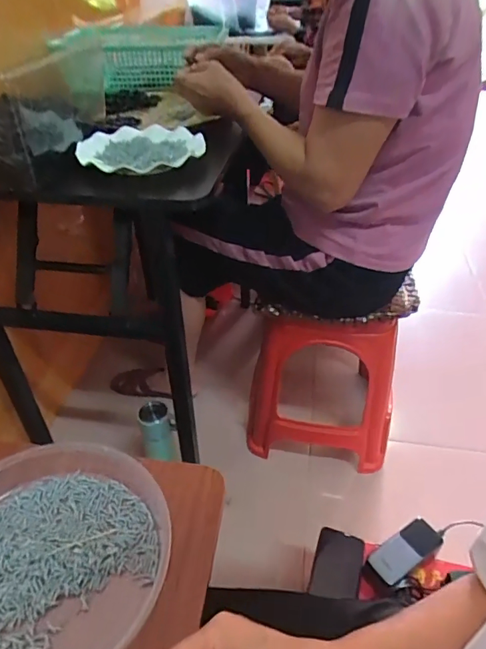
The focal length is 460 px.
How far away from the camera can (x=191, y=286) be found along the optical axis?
100.9 cm

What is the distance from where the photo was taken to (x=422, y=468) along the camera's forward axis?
3.861 feet

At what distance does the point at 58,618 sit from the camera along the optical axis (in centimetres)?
40.2

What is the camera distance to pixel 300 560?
986mm

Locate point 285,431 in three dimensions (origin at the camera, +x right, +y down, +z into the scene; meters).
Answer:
(0.100, 0.249, 1.073)

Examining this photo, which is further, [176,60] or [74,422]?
[74,422]

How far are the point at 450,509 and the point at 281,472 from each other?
1.397ft

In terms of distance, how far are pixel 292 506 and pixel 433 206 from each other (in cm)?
81.3

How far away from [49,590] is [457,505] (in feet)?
3.419

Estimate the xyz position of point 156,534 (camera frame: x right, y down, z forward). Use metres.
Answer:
(-0.086, 0.209, 0.458)

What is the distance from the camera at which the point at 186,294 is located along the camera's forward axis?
104.0 cm

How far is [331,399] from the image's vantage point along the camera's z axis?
1.339 meters

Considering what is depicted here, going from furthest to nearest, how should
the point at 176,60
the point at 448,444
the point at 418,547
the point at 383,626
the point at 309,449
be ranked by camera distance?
1. the point at 448,444
2. the point at 309,449
3. the point at 176,60
4. the point at 418,547
5. the point at 383,626

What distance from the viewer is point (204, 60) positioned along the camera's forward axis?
0.807 meters

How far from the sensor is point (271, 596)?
547 mm

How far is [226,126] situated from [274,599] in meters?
0.739

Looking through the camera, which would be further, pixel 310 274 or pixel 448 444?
pixel 448 444

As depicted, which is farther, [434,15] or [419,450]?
[419,450]

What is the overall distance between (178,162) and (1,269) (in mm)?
736

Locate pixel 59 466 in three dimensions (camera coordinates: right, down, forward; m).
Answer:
(-0.203, 0.157, 0.510)

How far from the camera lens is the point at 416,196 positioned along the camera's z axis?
2.402 feet

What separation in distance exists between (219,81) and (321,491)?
961mm

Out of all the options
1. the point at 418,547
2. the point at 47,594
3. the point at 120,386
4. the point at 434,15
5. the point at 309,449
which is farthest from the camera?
the point at 120,386
